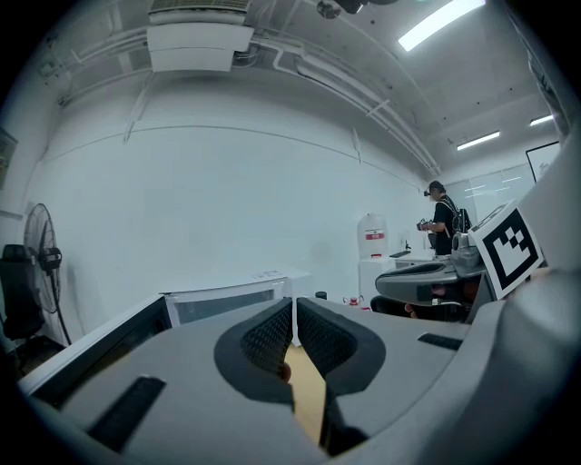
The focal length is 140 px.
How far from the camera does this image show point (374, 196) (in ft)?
5.68

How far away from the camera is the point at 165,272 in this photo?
2.330 feet

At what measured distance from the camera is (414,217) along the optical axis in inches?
92.32

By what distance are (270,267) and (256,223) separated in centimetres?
35.3

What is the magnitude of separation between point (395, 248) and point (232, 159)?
243.0 cm

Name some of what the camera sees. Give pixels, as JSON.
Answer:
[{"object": "microwave", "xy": [231, 299]}, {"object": "person", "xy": [444, 218]}]

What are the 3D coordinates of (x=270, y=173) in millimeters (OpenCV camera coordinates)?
(-182, -498, 1110)

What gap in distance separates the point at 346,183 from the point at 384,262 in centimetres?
97.2

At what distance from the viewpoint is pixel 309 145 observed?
52.65 inches

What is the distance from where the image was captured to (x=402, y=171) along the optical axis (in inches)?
93.94

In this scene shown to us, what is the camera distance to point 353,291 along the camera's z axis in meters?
1.39

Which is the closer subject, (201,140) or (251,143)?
(201,140)

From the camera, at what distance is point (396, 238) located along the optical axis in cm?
188.7

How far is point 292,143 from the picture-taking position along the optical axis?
1.25m

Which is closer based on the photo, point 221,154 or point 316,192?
point 221,154

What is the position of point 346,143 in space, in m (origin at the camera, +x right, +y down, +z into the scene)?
(0.760, -1.224, 1.633)

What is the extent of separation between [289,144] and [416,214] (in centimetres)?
307.4

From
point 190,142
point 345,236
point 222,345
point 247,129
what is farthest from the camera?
point 345,236
